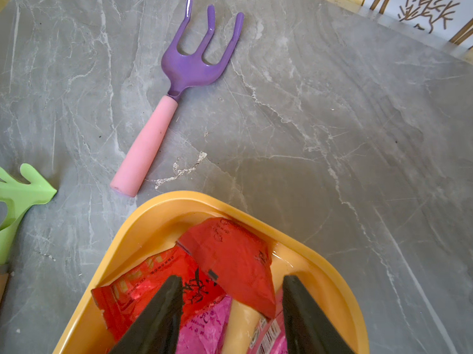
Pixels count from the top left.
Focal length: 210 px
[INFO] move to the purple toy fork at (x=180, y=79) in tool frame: left by 5.3 cm, then up by 6.2 cm, then forward by 18.4 cm
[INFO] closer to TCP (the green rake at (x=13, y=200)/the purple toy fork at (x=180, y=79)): the purple toy fork
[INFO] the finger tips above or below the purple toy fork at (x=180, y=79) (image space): below
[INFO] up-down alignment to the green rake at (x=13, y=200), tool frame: down by 4.6 cm
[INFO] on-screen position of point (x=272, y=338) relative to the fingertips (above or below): below
